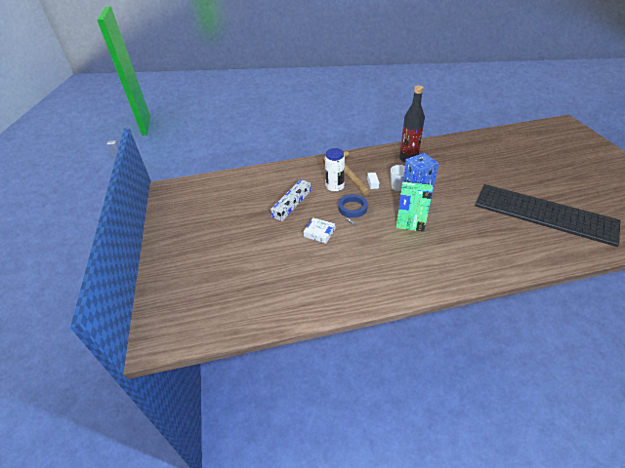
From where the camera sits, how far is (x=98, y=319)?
904mm

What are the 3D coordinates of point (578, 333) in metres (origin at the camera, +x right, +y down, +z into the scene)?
(1.302, 0.490, 1.913)

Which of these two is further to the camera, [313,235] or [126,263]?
[313,235]

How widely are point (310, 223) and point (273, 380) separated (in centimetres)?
88.4

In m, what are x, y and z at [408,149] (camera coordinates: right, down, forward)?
(0.383, -0.337, 1.559)

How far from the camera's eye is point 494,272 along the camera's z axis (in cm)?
116.7

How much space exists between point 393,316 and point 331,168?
591 mm

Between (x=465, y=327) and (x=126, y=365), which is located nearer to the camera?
(x=126, y=365)

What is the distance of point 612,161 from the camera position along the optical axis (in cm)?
154.3

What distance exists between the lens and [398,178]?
1423 millimetres

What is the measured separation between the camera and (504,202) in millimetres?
1370

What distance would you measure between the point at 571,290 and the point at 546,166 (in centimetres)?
93.0

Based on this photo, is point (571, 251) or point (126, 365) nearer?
point (126, 365)

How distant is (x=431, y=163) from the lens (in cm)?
126.1

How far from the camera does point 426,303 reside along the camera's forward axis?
109.8 centimetres

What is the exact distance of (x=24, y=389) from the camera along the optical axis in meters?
1.84

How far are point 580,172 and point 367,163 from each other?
81.2 centimetres
